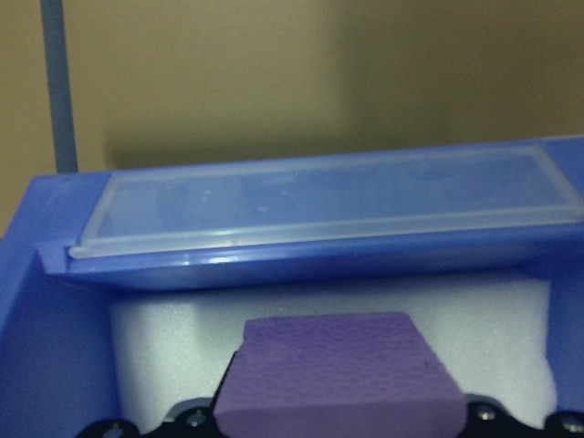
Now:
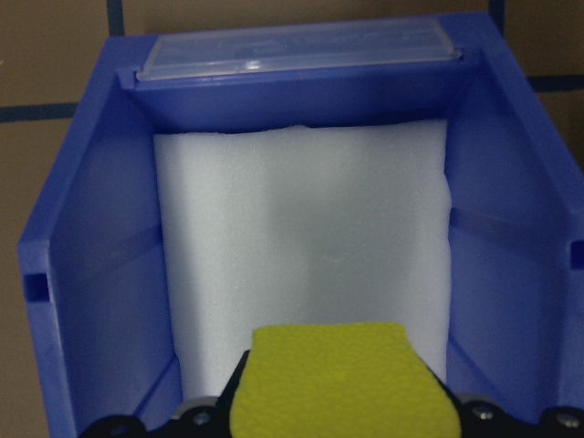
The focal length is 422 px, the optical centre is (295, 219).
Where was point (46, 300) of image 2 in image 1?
out of view
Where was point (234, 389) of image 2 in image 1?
on the gripper
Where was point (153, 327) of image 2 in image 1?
out of view
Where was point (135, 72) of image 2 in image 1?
[68, 248]
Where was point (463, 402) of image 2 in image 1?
on the gripper
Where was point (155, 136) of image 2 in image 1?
[110, 304]
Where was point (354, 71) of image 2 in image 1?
[415, 240]
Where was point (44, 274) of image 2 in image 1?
out of view
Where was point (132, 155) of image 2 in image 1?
[70, 360]
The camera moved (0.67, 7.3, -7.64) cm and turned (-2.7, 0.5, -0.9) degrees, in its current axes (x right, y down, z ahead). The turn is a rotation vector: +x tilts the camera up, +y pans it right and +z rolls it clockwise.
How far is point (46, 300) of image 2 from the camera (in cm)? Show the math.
In image 1: out of view, so can't triangulate
Depth ~ 15.2 cm
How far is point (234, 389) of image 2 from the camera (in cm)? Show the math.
In image 1: it moves with the camera, so can't triangulate
Depth ~ 12.2 cm
